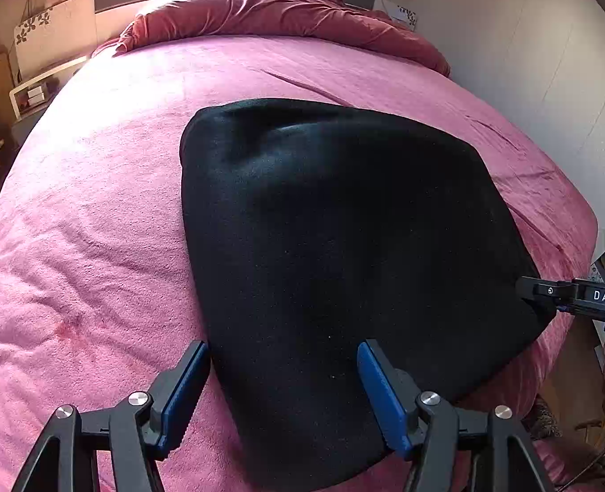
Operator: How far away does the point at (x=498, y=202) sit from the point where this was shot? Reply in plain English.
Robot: The camera is separated from the point at (x=498, y=202) by 196mm.
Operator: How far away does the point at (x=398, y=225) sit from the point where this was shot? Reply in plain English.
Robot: The camera is separated from the point at (x=398, y=225) by 155mm.
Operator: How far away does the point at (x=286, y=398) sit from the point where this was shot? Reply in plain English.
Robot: The camera is separated from the point at (x=286, y=398) by 94mm.
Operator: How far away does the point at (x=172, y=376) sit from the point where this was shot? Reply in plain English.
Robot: The camera is separated from the point at (x=172, y=376) by 76mm.
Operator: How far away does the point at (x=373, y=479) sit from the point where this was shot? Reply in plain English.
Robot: The camera is separated from the point at (x=373, y=479) by 100mm.
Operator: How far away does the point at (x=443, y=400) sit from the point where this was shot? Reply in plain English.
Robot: The camera is separated from the point at (x=443, y=400) by 65mm.
